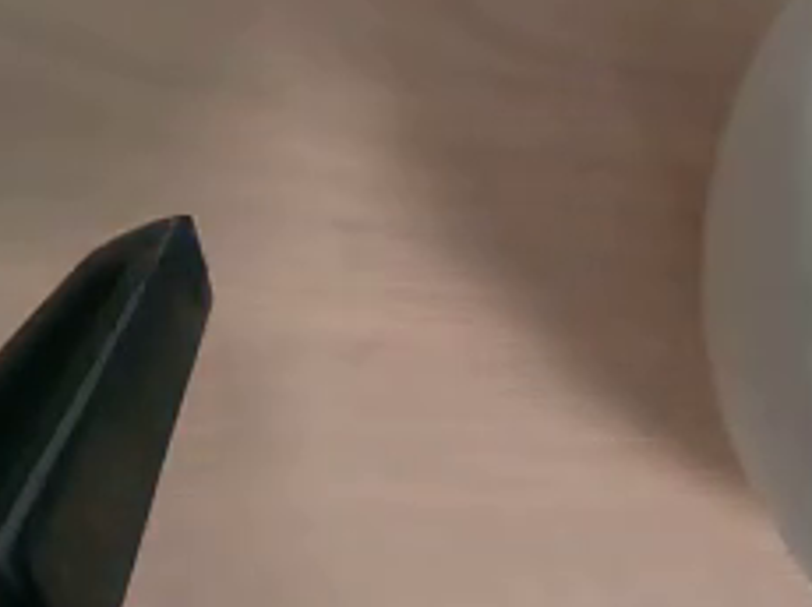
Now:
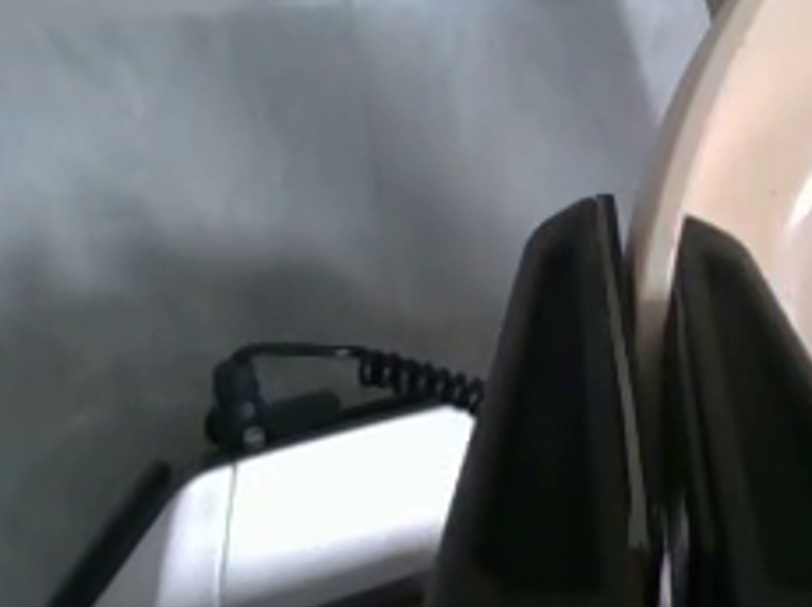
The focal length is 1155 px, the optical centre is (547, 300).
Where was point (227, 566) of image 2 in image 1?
out of view
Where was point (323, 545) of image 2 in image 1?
out of view
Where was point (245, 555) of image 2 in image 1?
out of view
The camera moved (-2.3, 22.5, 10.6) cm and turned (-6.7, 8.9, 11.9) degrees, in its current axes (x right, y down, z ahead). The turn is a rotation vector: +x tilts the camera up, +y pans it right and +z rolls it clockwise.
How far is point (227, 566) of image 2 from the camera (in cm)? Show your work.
Same point in image 1: out of view, so can't triangulate
Depth by eye ~ 57.5 cm
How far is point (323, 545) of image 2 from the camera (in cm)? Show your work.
Same point in image 1: out of view, so can't triangulate
Depth by eye ~ 60.0 cm
